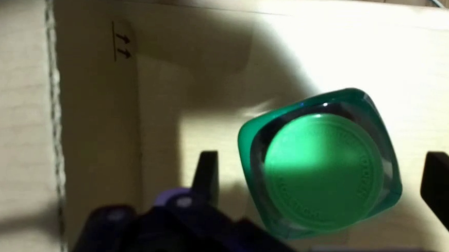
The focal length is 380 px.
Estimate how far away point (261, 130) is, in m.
0.206
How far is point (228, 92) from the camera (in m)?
0.384
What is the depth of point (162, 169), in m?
0.388
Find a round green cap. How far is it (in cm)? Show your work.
Pixel: (322, 160)
Endpoints: (264, 172), (382, 172)
Span in the image = 382 - 264 = 118 px
Real span ~ 5.5 cm
Depth = focal length * real span / span in the image = 380 * 5.5 / 118 = 17.7 cm
